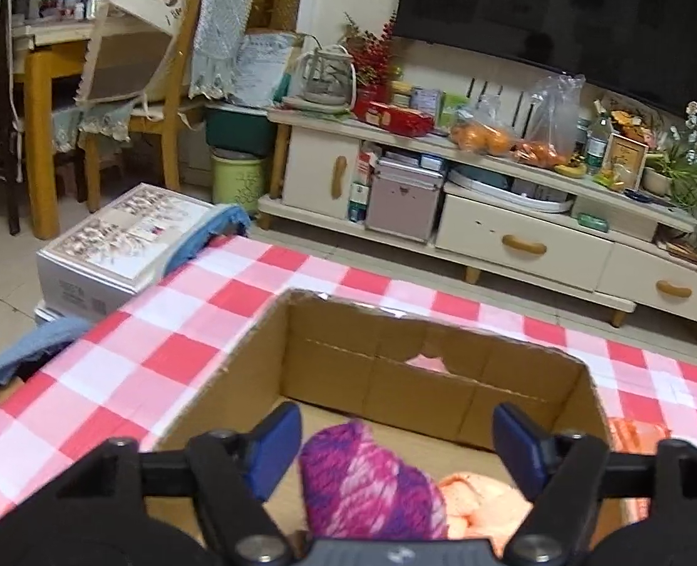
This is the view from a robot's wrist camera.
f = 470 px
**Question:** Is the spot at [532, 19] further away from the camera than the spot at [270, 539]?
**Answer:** yes

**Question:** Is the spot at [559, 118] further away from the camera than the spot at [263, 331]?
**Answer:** yes

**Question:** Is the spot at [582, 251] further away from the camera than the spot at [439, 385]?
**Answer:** yes

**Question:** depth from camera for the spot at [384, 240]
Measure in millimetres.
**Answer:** Its depth is about 1400mm.

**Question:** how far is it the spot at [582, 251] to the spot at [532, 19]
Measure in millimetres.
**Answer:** The distance is about 738mm.

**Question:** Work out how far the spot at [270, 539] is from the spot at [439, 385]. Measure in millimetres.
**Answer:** Estimated: 245mm.

